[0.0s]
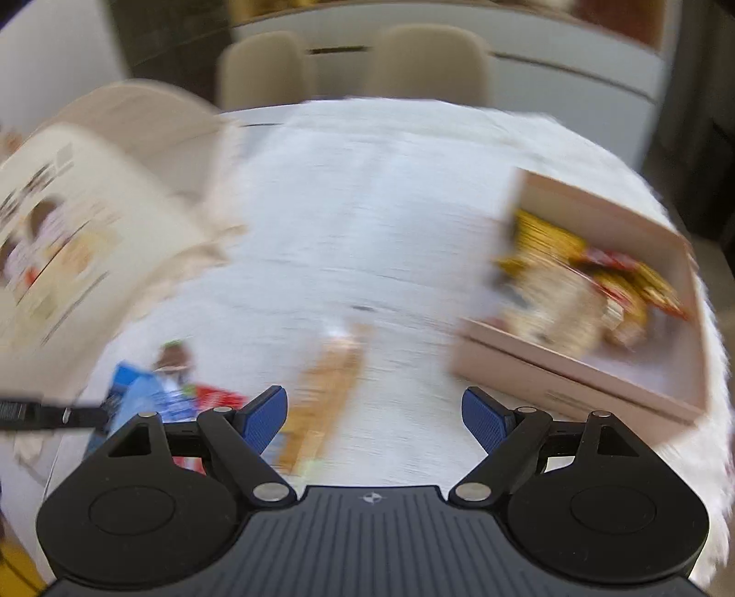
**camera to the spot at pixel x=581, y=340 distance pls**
That's 22.0 centimetres.

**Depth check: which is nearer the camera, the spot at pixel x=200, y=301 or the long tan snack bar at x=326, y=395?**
I'd say the long tan snack bar at x=326, y=395.

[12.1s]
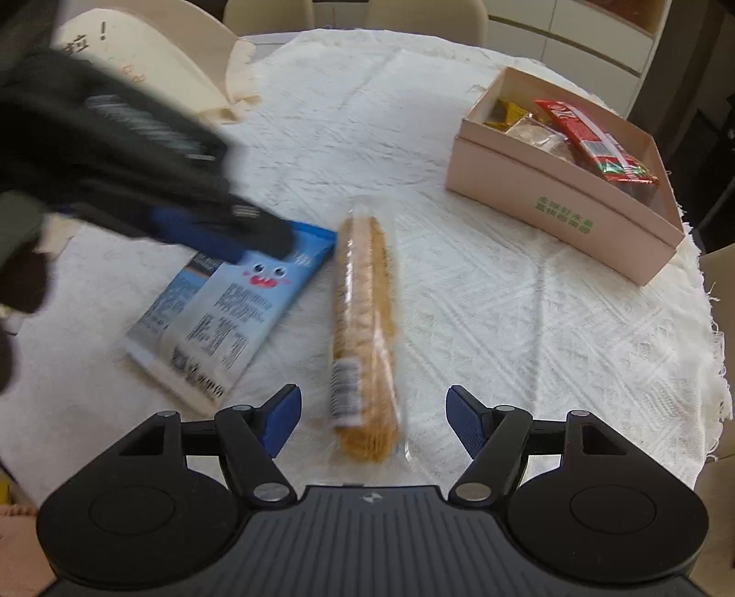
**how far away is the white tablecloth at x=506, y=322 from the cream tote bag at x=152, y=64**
My estimate is 46.2 centimetres.

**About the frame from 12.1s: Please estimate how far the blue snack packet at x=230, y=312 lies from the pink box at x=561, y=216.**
Close to 24.9 centimetres.

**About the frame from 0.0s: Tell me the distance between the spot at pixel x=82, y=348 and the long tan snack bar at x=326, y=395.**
About 31.1 centimetres.

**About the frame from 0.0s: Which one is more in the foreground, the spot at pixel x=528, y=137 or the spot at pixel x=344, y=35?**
The spot at pixel x=528, y=137, by the look of it.

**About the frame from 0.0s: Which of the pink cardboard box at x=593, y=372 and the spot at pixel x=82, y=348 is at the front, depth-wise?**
Pretty sure it's the pink cardboard box at x=593, y=372.

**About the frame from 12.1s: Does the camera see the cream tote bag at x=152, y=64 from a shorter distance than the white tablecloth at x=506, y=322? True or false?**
false

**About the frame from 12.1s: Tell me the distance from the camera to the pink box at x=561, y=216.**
The depth is 23.1 centimetres.

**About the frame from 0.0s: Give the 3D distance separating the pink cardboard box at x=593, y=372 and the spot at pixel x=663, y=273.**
Roughly 20.9 centimetres in a straight line.

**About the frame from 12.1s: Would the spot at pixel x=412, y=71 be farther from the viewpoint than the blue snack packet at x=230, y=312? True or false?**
true

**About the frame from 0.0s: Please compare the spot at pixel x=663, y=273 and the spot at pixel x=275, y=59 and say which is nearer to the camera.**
The spot at pixel x=663, y=273, I think.

